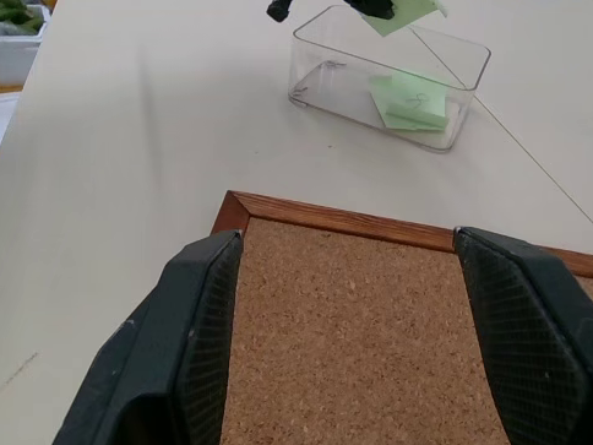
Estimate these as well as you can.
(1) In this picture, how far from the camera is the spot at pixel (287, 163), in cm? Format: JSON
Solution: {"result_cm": 34}
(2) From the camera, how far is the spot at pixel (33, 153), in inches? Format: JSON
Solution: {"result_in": 13}
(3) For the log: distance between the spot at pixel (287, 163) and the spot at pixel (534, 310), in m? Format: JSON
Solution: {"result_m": 0.28}
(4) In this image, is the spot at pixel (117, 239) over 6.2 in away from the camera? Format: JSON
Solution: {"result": true}
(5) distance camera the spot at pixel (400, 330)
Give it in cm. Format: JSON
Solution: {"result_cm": 23}
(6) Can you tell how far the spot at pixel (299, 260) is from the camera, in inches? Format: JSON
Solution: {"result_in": 10}
